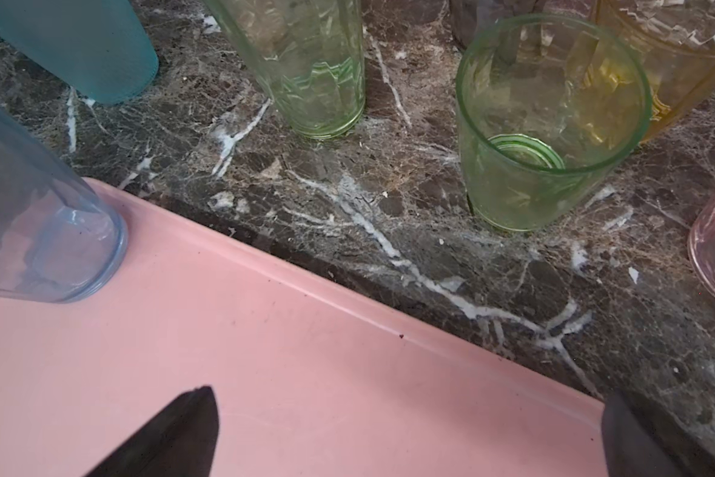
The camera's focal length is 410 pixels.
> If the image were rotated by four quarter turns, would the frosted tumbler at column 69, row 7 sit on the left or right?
left
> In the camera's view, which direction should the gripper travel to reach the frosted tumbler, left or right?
left
